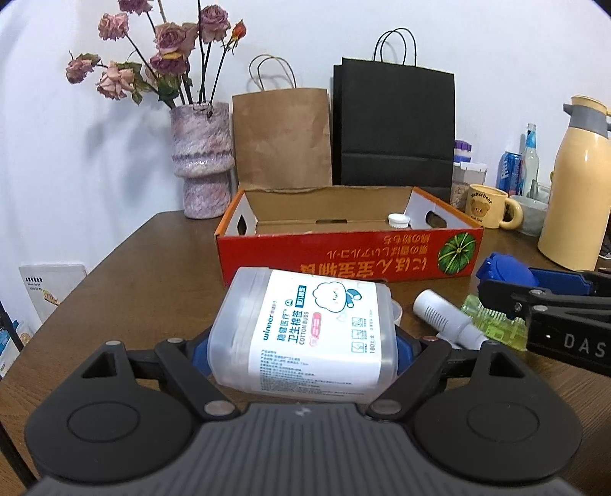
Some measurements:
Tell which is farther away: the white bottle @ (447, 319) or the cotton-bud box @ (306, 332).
The white bottle.

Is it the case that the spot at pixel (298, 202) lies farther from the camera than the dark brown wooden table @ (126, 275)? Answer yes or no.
Yes.

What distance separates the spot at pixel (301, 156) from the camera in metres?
0.569 m.

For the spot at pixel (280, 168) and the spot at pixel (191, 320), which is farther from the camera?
The spot at pixel (280, 168).

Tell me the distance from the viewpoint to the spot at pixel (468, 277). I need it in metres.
0.343 m.

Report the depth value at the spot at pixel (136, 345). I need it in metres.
0.235 m.

